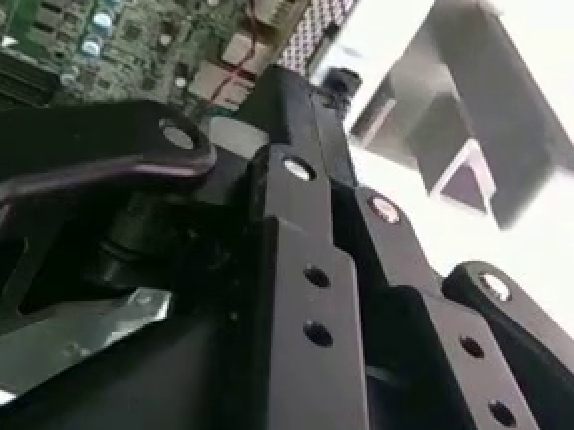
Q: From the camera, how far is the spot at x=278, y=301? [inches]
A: Depth: 3.3 inches.
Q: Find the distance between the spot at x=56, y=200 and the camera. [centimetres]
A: I'd estimate 9.1 centimetres.
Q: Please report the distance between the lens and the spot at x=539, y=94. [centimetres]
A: Estimated at 29.6 centimetres.
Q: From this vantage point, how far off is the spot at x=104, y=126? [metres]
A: The depth is 0.103 metres.
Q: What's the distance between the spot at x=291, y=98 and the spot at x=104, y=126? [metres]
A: I'd say 0.056 metres.
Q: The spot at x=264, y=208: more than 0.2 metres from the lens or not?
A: No.
